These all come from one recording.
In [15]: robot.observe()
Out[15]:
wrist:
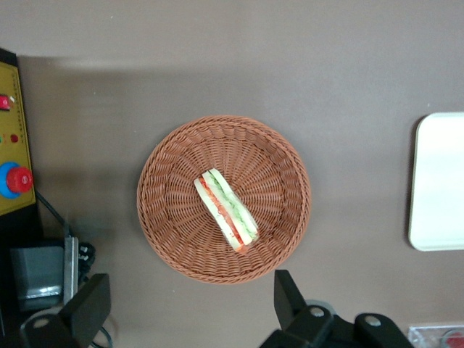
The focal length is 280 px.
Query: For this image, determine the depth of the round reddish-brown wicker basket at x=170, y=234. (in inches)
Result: Roughly 20.3 in
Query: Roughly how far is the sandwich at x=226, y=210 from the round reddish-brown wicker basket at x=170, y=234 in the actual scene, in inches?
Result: Roughly 5.3 in
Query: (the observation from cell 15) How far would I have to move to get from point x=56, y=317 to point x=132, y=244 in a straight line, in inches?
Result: Roughly 18.2 in
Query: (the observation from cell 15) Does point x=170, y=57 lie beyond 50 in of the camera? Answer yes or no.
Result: No
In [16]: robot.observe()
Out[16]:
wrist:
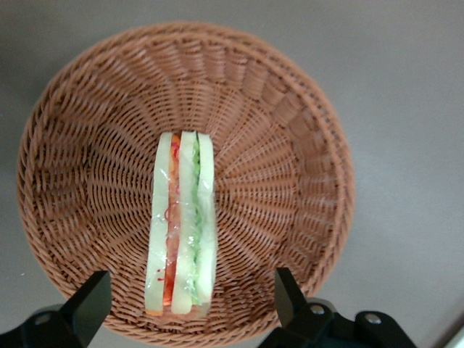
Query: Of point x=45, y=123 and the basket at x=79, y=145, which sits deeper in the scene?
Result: The basket at x=79, y=145
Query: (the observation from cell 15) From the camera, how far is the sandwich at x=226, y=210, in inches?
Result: Roughly 17.5 in
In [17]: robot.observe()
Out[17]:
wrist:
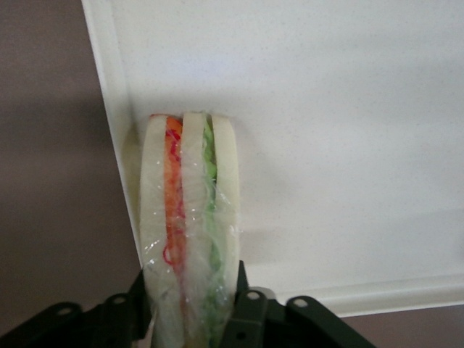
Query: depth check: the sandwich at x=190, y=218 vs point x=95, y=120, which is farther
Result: Point x=95, y=120
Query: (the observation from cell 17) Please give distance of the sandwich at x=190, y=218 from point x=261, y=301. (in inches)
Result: Roughly 1.8 in
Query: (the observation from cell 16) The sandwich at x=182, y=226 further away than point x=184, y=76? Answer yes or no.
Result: No
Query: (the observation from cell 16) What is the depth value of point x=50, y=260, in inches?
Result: Roughly 9.9 in
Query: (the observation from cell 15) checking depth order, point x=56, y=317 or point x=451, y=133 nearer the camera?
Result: Point x=56, y=317
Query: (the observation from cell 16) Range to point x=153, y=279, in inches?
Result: Roughly 7.4 in
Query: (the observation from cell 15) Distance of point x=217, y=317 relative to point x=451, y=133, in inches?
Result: Roughly 22.7 in
